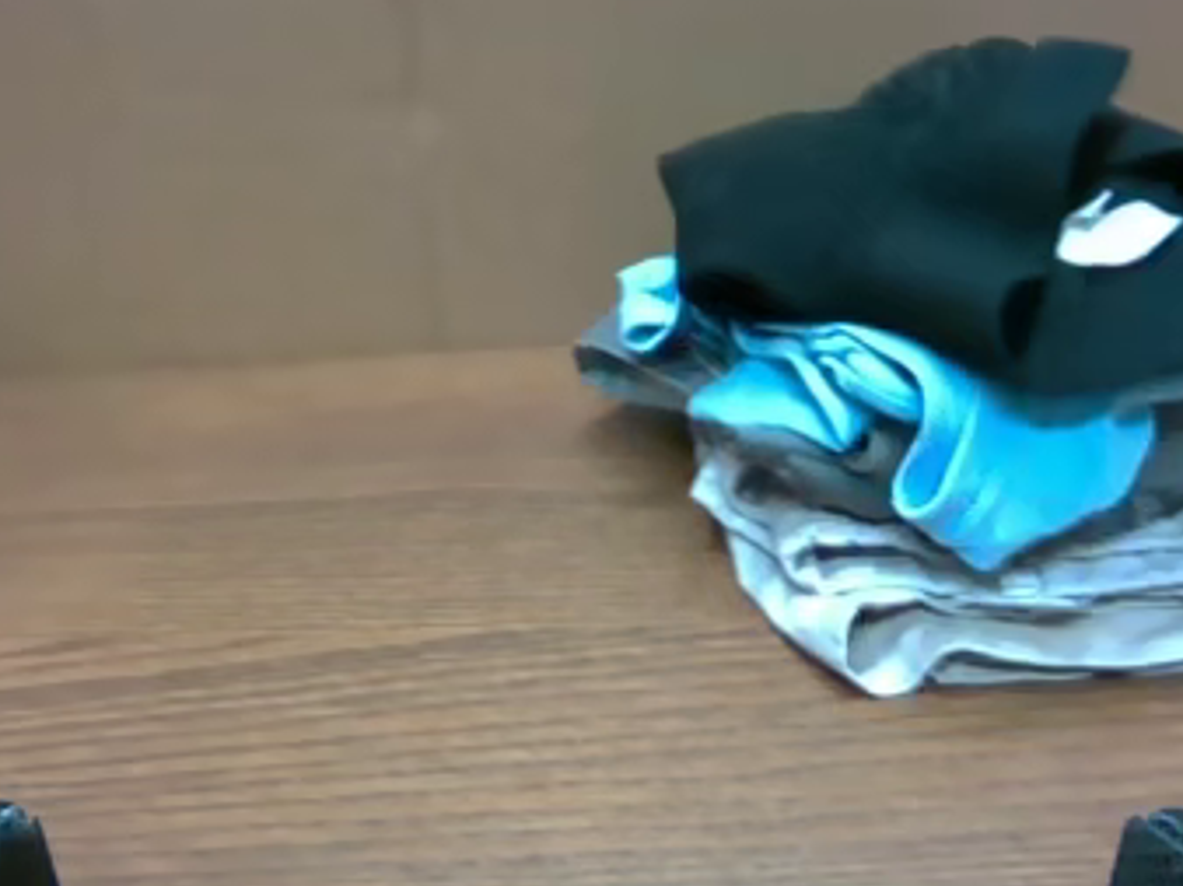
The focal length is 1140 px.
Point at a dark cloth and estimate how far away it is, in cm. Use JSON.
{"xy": [873, 211], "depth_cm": 36.8}
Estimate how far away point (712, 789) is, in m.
0.33
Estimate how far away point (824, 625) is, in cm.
36.9
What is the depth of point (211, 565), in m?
0.46
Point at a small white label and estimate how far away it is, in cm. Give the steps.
Pixel: (1114, 239)
Edges: (1064, 221), (1155, 244)
Apparent size = sqrt((1155 - 1064)**2 + (244 - 221)**2) = 94 px
True size ~ 2.6 cm
Depth = focal length * true size / apparent size = 1140 * 2.6 / 94 = 31.5 cm
